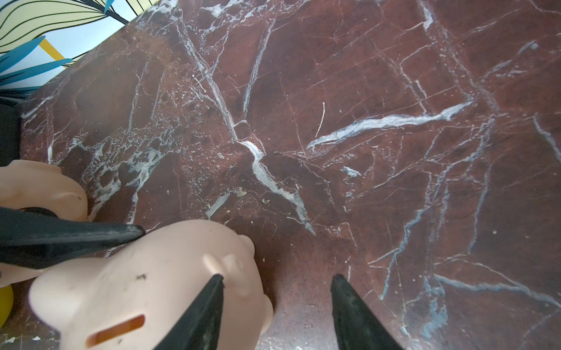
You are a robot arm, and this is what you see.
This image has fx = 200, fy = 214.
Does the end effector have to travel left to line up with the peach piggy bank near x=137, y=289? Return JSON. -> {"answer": true}
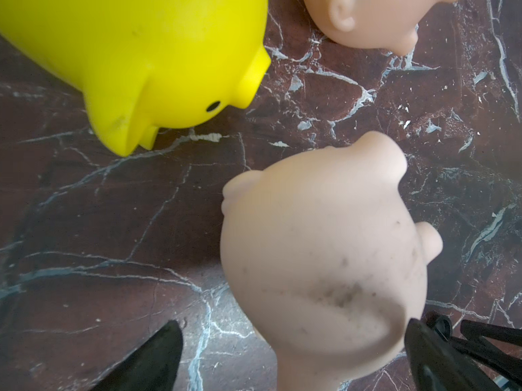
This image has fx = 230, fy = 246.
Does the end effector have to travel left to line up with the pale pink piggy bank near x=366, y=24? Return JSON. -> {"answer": false}
